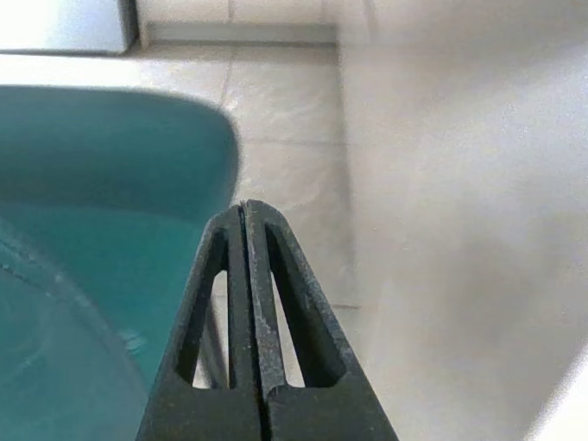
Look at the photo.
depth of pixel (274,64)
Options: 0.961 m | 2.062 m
2.062 m
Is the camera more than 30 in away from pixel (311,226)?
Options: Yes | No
Yes
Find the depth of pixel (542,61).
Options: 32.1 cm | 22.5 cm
32.1 cm
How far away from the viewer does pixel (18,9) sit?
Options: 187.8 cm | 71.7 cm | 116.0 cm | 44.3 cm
187.8 cm
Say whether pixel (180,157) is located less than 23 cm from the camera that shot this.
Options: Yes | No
No
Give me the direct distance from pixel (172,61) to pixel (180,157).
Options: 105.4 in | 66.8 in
66.8 in
